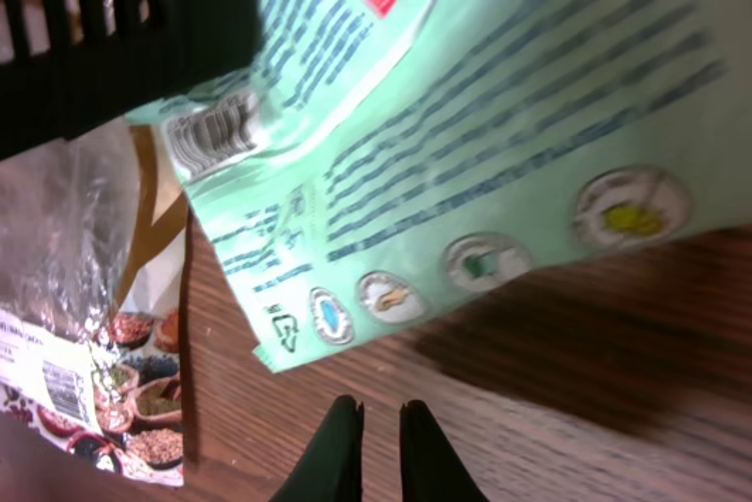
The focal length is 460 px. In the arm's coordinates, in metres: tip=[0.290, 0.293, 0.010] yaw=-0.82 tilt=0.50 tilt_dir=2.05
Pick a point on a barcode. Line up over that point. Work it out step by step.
Barcode: pixel (208, 135)
Going straight down, the gripper lands at: (426, 379)
Gap right in the picture ≈ -0.040 m
Gap up in the picture ≈ 0.057 m
Picture right, in the arm's axes = (cos(yaw), sin(yaw)) = (cos(-0.82), sin(-0.82)) = (0.682, -0.731)
Picture up, in the arm's axes = (-sin(yaw), cos(yaw)) = (0.731, 0.682)
Move = gap right * picture right + gap up * picture up = -0.040 * (0.682, -0.731) + 0.057 * (0.731, 0.682) = (0.014, 0.068) m
Goal = tip + move = (0.290, 0.293) + (0.014, 0.068) = (0.304, 0.361) m
Distance to move = sqrt(0.014^2 + 0.068^2) = 0.069 m
Already lined up (within 0.02 m)? 0.069 >= 0.02, so no
